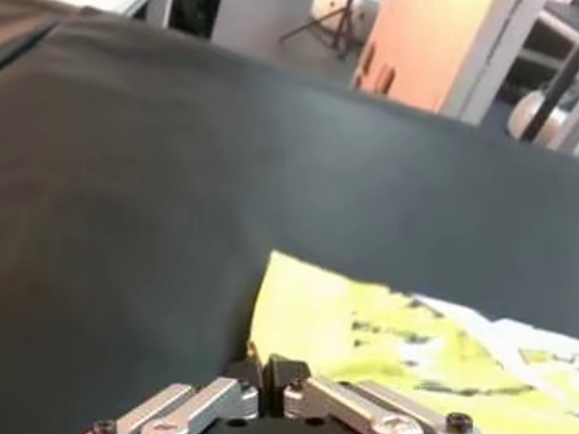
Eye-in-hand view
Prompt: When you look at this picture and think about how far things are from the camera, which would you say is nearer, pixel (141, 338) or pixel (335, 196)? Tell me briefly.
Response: Checking pixel (141, 338) against pixel (335, 196), the one with less depth is pixel (141, 338).

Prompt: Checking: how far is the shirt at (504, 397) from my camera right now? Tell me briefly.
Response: Along the camera's viewing axis, the shirt at (504, 397) is 28.3 centimetres out.

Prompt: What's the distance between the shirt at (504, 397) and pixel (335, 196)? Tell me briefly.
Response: The shirt at (504, 397) and pixel (335, 196) sit about 19.6 centimetres from each other.

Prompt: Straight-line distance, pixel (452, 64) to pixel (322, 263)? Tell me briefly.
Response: Measured point to point, pixel (452, 64) and pixel (322, 263) are 106.9 centimetres apart.

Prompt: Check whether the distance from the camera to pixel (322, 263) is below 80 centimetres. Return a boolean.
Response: True

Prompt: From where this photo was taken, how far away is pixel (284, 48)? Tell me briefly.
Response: Pixel (284, 48) appears at a camera distance of 332.1 centimetres.

